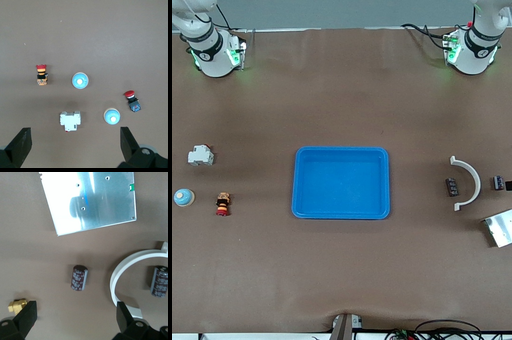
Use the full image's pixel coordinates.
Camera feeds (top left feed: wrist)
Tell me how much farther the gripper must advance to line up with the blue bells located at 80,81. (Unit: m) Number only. 0.398
